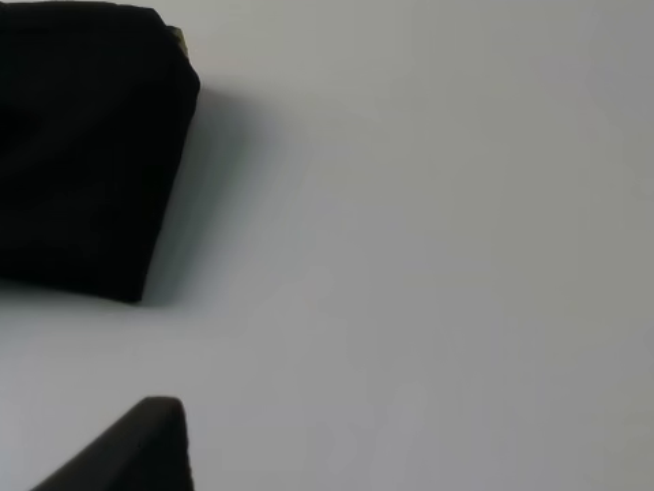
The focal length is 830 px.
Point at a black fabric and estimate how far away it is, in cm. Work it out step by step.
Location: (83, 89)
Edge pixels: (72, 289), (85, 3)
Apparent size = sqrt((85 - 72)^2 + (289 - 3)^2) = 286 px
Physical size ≈ 13.6 cm
Distance = focal length * physical size / apparent size = 830 * 13.6 / 286 = 39.5 cm
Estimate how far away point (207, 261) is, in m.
0.413
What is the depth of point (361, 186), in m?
0.456
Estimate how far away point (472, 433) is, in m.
0.383
